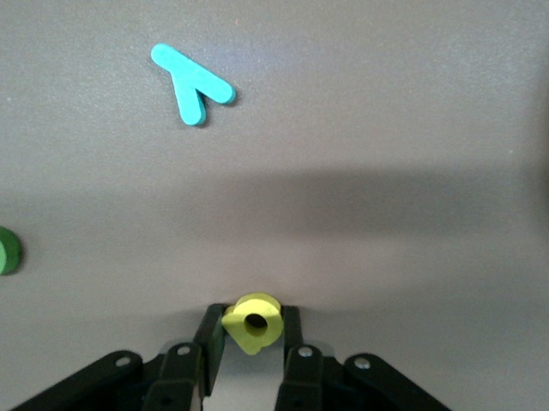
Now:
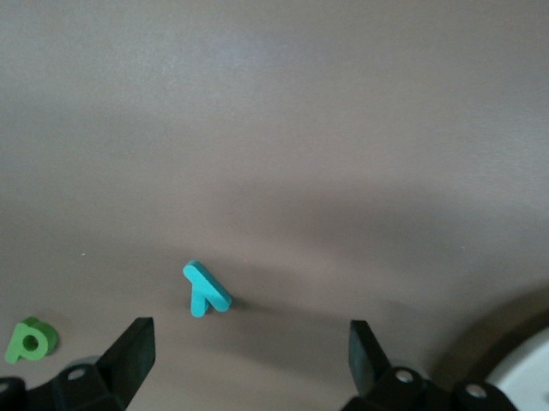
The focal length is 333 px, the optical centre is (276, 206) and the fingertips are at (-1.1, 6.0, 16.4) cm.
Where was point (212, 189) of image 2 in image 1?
out of view
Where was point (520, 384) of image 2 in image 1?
out of view
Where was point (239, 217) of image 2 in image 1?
out of view
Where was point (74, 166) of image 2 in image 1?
out of view
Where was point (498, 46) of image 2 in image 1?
out of view
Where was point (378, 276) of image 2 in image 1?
out of view
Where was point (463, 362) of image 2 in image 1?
out of view
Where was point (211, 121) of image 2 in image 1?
out of view
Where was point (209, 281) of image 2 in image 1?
[194, 61]
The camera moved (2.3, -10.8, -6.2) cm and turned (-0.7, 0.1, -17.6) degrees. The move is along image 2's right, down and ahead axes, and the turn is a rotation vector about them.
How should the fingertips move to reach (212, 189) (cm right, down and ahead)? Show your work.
Match in image 1: out of view, so can't triangulate
Depth by eye ≈ 18.9 cm
Right of the camera = (x − centre x) × depth ÷ focal length = (212 − 276) × 18.9 ÷ 333 = -3.6 cm
Down from the camera = (y − centre y) × depth ÷ focal length = (189 − 206) × 18.9 ÷ 333 = -1.0 cm
Offset = (right, down, depth) − fingertips = (-3.6, -1.0, 18.9) − (-1.1, 6.0, 16.4) = (-2.5, -7.0, 2.5) cm
If I closed now, would that point be between the fingertips? no
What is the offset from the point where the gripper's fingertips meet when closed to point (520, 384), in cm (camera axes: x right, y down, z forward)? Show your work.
Match in image 1: out of view, so can't triangulate
Depth by eye ≈ 18.5 cm
Right of the camera ≈ 13.7 cm
Down from the camera ≈ 10.0 cm
Offset = (right, down, depth) − fingertips = (13.7, 10.0, 18.5) − (-1.1, 6.0, 16.4) = (14.8, 4.0, 2.1) cm
If I closed now, would that point be between the fingertips? no
